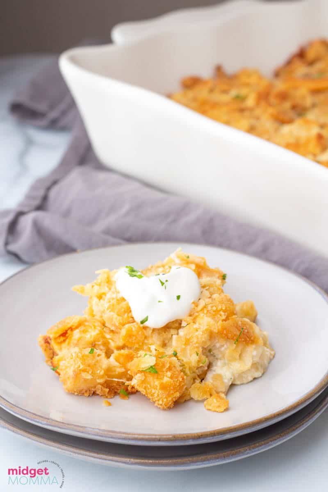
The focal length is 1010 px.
Query: What is the real-world size of the potato casserole serving near 159,336 at its longest?
Result: 12.1 cm
Query: The creamy sauce near 158,294 — how long is it?
Result: 4.3 cm
Query: Could you work out the distance between the potato casserole serving near 159,336 and the creamy sauce near 158,294?
Result: 2.2 cm
